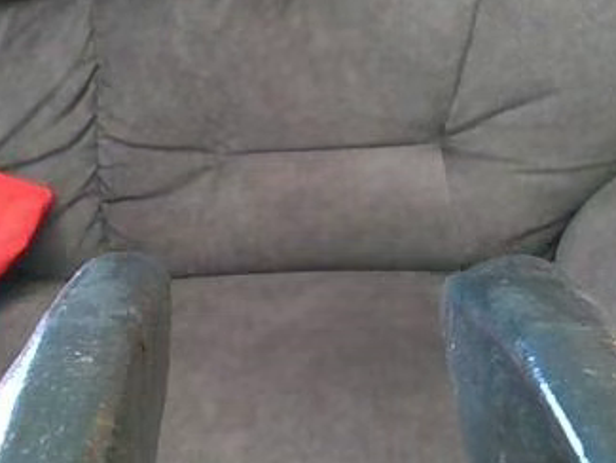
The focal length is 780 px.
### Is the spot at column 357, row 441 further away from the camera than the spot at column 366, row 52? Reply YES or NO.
NO.

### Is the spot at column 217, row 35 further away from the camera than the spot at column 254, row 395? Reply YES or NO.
YES.

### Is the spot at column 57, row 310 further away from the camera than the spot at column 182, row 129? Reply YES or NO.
NO.

